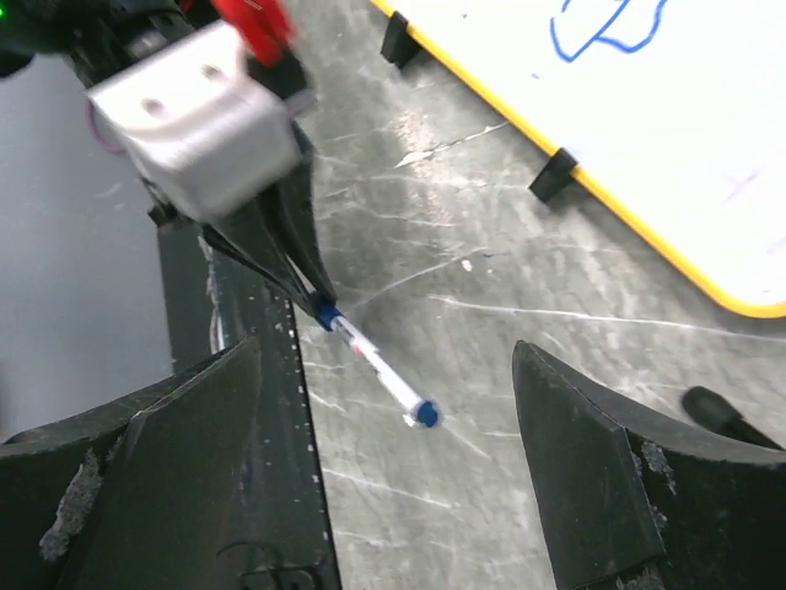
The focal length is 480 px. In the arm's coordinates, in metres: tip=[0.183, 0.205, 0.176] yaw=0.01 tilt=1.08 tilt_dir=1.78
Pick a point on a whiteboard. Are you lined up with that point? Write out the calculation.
Whiteboard: at (661, 92)
Spot straight below the gripper: (491, 363)
Offset right in the picture ≈ 0.098 m
Offset up in the picture ≈ 0.125 m
Picture right, in the arm's axes = (cos(yaw), sin(yaw)) = (cos(0.01), sin(0.01)) = (1.000, 0.010)
Picture up, in the arm's axes = (-sin(yaw), cos(yaw)) = (-0.010, 1.000)
Move = offset right × picture right + offset up × picture up = 0.098 × (1.000, 0.010) + 0.125 × (-0.010, 1.000) = (0.097, 0.126) m
Goal = tip + move = (0.183, 0.205) + (0.097, 0.126) = (0.280, 0.331) m
Length of the move = √(0.097² + 0.126²) = 0.159 m
Lined up (within 0.02 m)? 0.159 ≥ 0.02, so no
